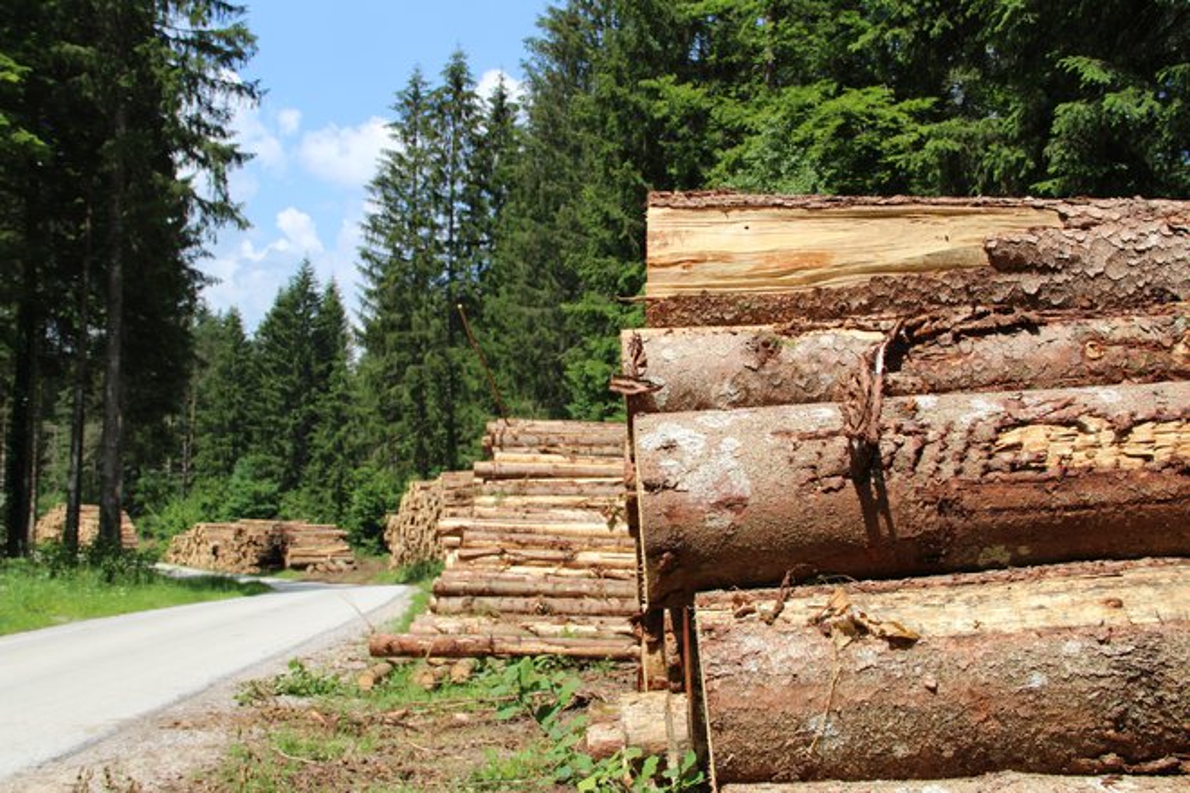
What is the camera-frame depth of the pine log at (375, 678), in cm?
776.2
